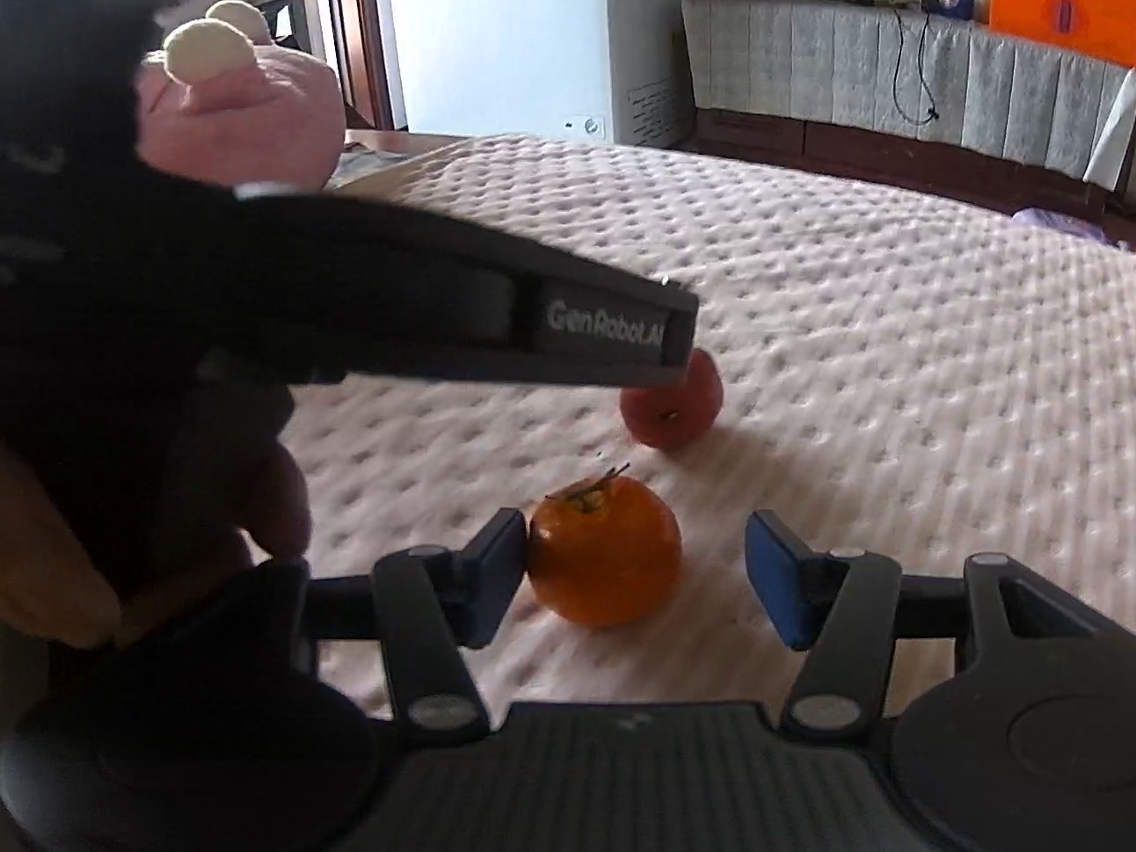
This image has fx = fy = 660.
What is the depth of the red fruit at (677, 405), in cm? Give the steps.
Physical size ≈ 3.5 cm
Endpoints: (630, 432), (722, 380)
Size in pixels = √((722 - 630)² + (432 - 380)²) = 106 px
Depth = focal length × physical size / size in pixels = 660 × 3.5 / 106 = 21.8 cm
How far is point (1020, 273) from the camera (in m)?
0.308
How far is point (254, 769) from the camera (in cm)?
4.2
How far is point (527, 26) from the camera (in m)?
1.624
